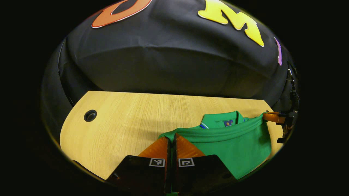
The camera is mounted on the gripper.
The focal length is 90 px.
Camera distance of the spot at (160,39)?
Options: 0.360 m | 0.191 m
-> 0.191 m
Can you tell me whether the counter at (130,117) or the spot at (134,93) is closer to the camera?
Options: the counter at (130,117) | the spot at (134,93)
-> the counter at (130,117)
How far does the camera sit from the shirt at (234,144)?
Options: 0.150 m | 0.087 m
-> 0.150 m
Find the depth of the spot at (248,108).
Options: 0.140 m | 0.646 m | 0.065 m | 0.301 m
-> 0.301 m
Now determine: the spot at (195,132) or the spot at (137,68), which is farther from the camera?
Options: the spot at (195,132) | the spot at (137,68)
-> the spot at (137,68)
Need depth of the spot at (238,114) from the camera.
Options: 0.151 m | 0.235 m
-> 0.235 m
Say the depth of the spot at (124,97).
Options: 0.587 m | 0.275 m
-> 0.275 m
